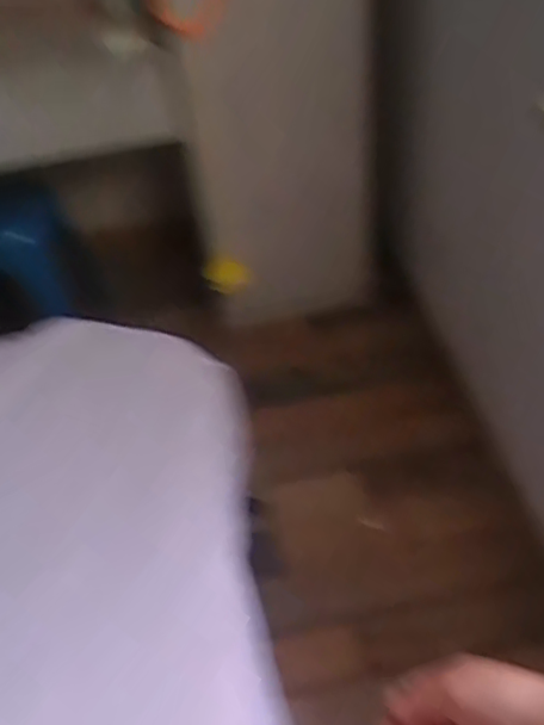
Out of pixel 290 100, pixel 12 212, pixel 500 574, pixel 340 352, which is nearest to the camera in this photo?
pixel 500 574

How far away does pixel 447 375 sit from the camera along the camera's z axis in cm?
203.8

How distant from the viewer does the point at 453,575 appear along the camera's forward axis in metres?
1.496

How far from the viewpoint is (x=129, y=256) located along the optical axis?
202.5cm

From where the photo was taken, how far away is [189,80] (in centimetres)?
171.2

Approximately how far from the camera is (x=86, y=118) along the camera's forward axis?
2222mm

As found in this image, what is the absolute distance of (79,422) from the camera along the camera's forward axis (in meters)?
1.190

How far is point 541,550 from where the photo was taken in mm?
1462

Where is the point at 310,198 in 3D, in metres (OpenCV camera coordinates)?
(0.098, -0.417, 1.876)

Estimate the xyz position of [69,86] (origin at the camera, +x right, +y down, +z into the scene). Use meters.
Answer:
(-0.584, -0.797, 2.131)

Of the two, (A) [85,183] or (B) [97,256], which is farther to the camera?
(B) [97,256]

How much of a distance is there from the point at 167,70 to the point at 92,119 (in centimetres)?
58.5

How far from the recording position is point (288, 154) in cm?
181.4

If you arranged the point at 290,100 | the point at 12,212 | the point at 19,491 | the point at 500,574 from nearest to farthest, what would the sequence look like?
the point at 19,491, the point at 500,574, the point at 290,100, the point at 12,212

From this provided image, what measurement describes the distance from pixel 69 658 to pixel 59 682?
2.6 cm

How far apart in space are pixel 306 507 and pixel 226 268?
631mm

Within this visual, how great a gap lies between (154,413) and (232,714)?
1.712ft

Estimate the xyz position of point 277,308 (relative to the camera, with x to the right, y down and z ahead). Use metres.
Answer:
(0.015, -0.157, 2.133)

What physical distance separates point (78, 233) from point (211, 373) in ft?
3.100

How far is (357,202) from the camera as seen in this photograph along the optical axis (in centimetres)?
184.5

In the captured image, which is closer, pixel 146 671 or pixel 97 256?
pixel 146 671

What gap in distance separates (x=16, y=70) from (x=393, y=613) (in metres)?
1.775

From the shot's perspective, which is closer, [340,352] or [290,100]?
[290,100]
